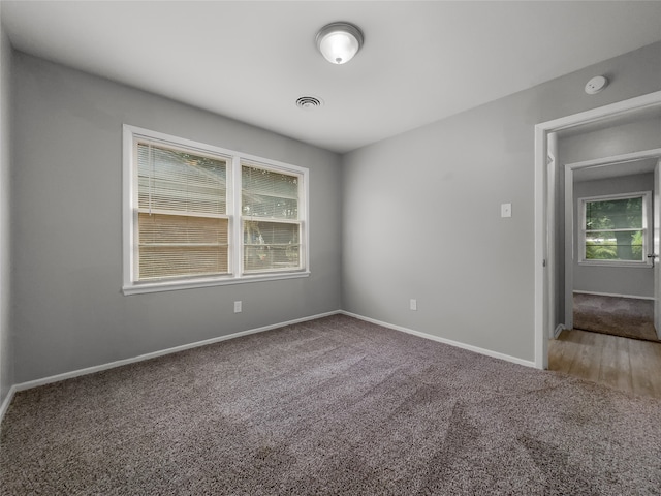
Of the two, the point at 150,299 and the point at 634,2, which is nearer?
the point at 634,2

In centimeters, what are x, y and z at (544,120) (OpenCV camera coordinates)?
(186, -111, 241)

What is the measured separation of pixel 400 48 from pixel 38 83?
2748mm

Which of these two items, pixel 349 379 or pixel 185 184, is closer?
pixel 349 379

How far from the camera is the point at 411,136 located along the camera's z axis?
11.2ft

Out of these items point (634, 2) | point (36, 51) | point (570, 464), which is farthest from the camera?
point (36, 51)

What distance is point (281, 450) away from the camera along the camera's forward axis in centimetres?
147

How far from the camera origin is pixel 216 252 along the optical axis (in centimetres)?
314

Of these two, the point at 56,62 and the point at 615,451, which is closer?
the point at 615,451

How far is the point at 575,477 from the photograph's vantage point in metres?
1.29

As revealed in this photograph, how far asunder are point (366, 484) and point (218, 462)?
0.73m

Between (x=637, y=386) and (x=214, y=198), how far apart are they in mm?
4099

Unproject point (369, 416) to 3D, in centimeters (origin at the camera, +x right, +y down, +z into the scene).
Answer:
(24, 107, 175)

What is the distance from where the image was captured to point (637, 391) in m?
2.05

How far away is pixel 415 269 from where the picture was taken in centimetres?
339

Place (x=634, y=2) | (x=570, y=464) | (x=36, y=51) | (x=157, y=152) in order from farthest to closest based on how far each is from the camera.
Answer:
(x=157, y=152) > (x=36, y=51) > (x=634, y=2) > (x=570, y=464)

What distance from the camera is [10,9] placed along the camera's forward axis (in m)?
1.71

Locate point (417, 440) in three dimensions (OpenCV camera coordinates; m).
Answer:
(0.48, 1.06, 1.53)

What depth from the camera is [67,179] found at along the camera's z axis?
2229 mm

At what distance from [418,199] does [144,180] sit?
9.61ft

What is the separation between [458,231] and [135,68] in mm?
3314

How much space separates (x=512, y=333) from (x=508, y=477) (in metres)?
1.60

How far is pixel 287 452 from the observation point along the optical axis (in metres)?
1.46
